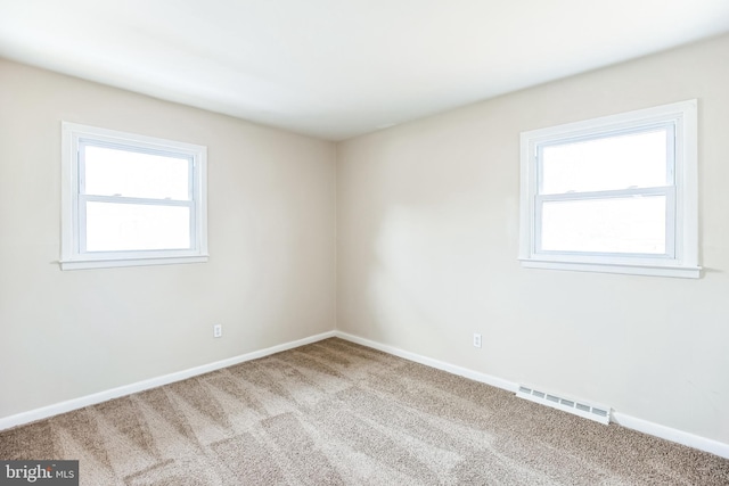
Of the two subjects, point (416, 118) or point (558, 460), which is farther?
point (416, 118)

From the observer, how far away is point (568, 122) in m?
2.60

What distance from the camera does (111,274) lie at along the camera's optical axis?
278 centimetres

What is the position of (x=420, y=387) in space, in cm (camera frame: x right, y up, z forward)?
(48, -123, 300)

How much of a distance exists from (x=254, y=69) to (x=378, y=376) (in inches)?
106

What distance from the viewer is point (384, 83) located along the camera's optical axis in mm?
2684

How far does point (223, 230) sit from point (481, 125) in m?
2.57

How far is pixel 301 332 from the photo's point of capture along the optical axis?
4.12 m

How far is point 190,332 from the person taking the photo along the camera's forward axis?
3229 millimetres

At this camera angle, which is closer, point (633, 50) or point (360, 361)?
point (633, 50)

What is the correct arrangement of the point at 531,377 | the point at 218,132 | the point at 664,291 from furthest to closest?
1. the point at 218,132
2. the point at 531,377
3. the point at 664,291

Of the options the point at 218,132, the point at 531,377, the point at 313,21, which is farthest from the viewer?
the point at 218,132

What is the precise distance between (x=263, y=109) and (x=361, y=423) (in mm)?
2748

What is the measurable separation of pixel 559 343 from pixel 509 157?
151cm

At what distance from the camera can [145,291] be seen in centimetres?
296

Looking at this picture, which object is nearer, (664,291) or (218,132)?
(664,291)

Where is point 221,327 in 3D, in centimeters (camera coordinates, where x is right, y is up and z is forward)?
(-139, -82, 344)

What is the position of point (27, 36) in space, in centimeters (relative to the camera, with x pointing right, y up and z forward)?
(-194, 119, 204)

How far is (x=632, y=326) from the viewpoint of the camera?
2.36 metres

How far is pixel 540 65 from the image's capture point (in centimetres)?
240

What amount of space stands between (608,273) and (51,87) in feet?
13.5

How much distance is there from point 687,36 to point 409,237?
95.1 inches

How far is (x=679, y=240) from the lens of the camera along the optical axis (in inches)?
86.0
